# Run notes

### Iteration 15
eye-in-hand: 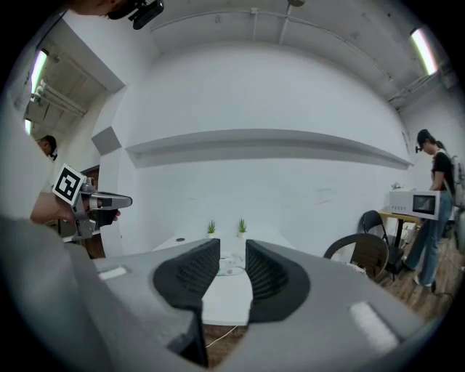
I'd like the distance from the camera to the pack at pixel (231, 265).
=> The depth is 0.367 m.
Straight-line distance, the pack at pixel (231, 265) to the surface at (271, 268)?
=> I'd say 0.390 m.

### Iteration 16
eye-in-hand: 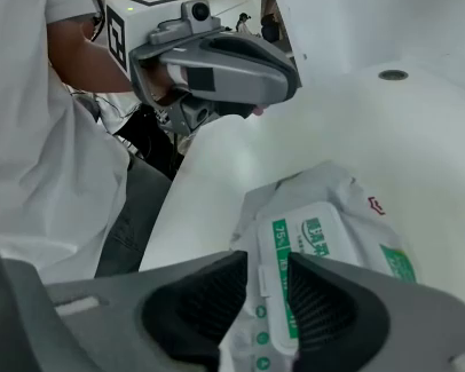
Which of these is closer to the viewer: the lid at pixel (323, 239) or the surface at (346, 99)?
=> the lid at pixel (323, 239)
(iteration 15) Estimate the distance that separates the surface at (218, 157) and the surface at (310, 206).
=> Roughly 0.830 m in a straight line.
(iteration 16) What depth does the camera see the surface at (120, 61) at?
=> I'd estimate 0.130 m.
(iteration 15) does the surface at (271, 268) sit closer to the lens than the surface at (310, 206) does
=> yes
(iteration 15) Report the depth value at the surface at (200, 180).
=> Maybe 0.813 m.
